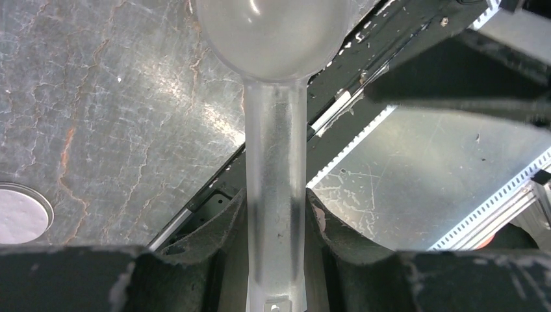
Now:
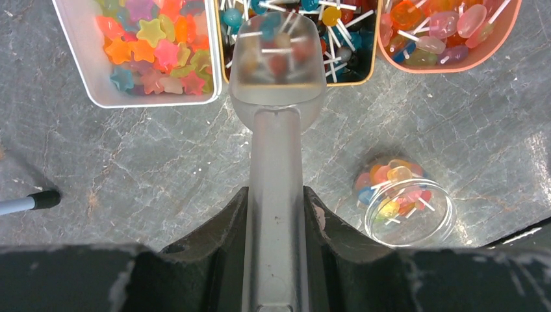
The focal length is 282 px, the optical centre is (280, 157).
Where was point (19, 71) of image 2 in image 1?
out of view
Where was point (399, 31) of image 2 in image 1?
out of view
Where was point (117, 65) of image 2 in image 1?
out of view
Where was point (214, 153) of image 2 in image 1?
out of view
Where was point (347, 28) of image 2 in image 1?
out of view
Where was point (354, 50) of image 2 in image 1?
out of view
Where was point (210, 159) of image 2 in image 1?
out of view
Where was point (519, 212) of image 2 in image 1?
out of view
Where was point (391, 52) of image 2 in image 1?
out of view
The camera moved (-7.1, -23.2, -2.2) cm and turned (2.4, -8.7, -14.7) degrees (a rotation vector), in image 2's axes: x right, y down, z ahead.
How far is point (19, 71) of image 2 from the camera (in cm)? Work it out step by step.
In image 1: out of view, so can't triangulate
Depth by eye ≈ 25.8 cm
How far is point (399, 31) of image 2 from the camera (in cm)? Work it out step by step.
In image 1: out of view, so can't triangulate
Depth by eye ≈ 22.3 cm
